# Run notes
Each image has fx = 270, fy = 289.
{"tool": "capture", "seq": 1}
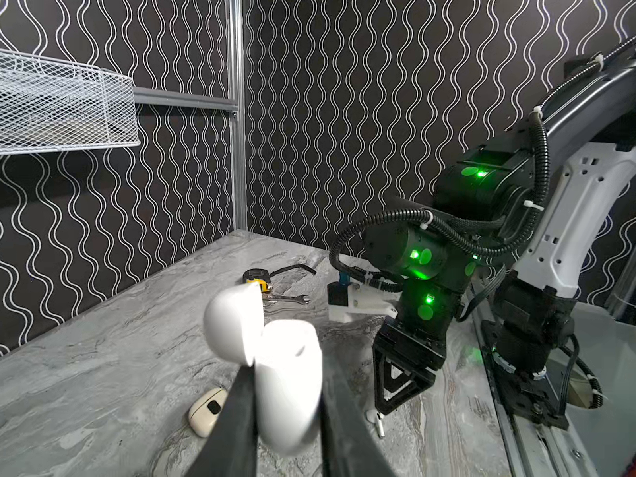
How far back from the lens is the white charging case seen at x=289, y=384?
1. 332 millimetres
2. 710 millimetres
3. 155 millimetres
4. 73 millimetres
4
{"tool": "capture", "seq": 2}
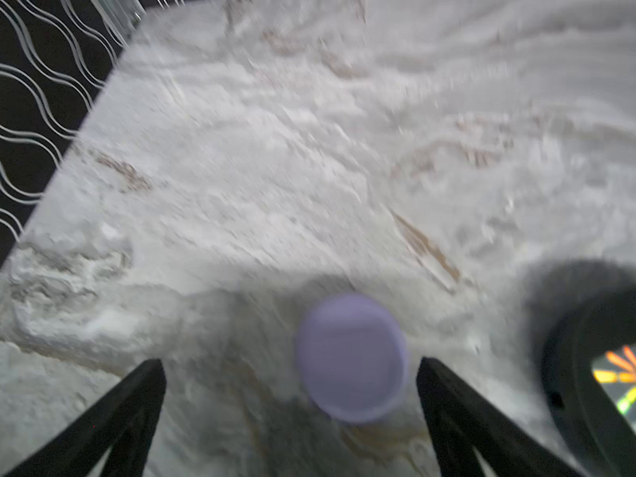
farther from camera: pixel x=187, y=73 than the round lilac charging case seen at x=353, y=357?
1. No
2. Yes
2
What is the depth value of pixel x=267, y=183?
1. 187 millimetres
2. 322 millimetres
1
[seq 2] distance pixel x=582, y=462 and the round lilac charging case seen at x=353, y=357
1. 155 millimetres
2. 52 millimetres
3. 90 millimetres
3
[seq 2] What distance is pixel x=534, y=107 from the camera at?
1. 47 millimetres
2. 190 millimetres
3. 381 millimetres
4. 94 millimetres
2
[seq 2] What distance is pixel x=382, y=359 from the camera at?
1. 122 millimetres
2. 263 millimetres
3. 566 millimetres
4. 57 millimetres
1
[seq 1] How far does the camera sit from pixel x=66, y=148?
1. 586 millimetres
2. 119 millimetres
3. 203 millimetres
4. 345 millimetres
4
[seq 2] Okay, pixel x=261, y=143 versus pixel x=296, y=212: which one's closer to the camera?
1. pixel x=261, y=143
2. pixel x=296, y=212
2
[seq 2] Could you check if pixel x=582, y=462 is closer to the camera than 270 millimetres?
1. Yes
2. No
1
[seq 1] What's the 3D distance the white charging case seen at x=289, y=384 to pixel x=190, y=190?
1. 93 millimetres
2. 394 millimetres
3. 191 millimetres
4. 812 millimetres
4
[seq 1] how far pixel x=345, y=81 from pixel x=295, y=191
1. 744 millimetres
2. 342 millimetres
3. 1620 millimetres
2
